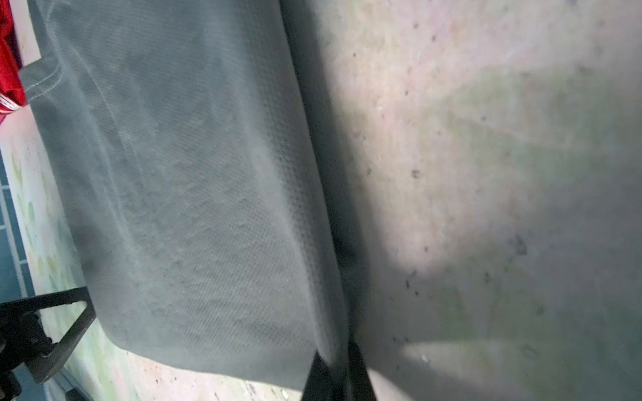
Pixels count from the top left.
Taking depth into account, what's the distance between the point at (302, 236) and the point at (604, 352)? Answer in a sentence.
The point at (604, 352) lies at a distance from the point at (302, 236) of about 7.2 centimeters.
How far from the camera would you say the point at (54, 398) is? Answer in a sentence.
The range from the camera to the point at (54, 398) is 54.5 centimeters.
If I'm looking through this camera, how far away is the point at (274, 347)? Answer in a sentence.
The range from the camera to the point at (274, 347) is 11.6 centimeters.
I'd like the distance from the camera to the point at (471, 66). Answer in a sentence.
The depth at the point at (471, 66) is 6.3 centimeters.
